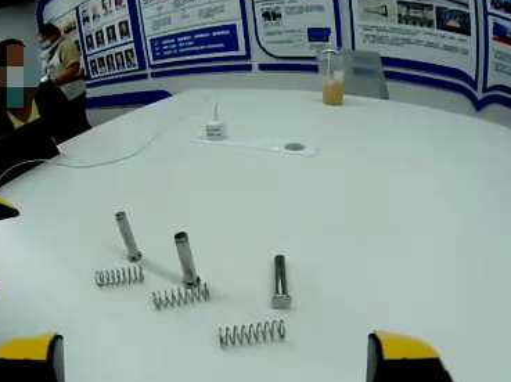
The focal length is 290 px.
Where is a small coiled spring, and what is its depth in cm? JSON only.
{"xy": [179, 295], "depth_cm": 25.6}
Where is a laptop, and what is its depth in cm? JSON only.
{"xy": [7, 157], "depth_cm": 58.4}
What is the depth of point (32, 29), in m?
3.590
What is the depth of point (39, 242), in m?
0.358
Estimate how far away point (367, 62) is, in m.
1.434
